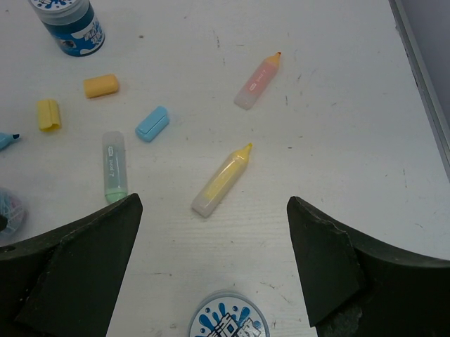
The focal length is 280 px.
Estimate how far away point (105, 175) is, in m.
0.314
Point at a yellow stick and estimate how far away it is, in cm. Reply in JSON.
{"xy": [221, 180], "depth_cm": 31.2}
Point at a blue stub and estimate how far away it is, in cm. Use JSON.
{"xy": [152, 124], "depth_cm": 33.0}
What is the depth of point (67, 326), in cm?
8.4
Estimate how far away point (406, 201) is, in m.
0.321
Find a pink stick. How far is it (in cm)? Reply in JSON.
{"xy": [256, 80], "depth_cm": 36.2}
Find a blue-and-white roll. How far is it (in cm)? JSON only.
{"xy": [228, 322], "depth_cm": 21.0}
